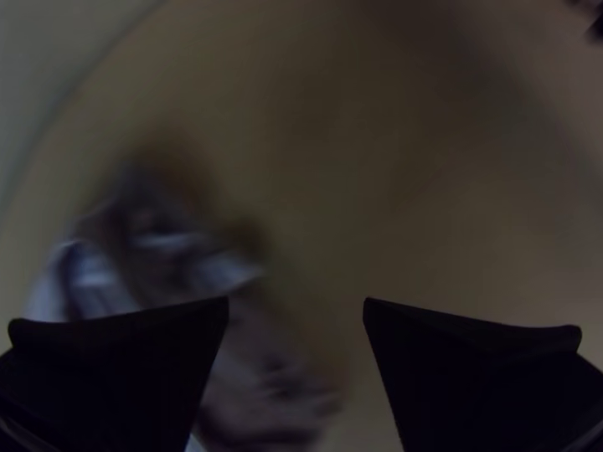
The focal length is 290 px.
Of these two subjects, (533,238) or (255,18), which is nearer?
(533,238)

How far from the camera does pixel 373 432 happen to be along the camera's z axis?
0.15 metres

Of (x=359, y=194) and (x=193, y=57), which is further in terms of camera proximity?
(x=193, y=57)

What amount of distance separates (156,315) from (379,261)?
5.08 inches

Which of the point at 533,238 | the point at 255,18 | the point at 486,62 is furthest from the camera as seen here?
the point at 255,18

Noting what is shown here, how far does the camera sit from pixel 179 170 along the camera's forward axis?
0.624 feet

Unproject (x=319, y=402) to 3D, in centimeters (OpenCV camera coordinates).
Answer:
(1.2, 11.0, 15.6)

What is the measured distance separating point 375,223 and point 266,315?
0.280 feet

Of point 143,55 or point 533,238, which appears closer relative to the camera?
point 533,238

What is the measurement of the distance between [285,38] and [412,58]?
10.2 centimetres

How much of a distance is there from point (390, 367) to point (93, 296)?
20.9cm

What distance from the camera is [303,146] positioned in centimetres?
18.2

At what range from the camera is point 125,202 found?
0.18 metres

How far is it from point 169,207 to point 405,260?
15.5 cm

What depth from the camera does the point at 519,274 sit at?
5.97 inches

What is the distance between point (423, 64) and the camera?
0.600 ft

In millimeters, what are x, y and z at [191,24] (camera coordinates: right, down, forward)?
(-106, -197, 216)

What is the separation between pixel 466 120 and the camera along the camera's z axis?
17.3cm

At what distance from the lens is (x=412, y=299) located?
0.523ft

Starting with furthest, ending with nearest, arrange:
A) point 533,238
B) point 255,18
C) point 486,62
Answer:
point 255,18, point 486,62, point 533,238

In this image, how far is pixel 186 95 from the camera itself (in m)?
0.20

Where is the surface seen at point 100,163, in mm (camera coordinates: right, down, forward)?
(-174, -55, 203)

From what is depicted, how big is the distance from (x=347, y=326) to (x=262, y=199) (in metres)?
0.09
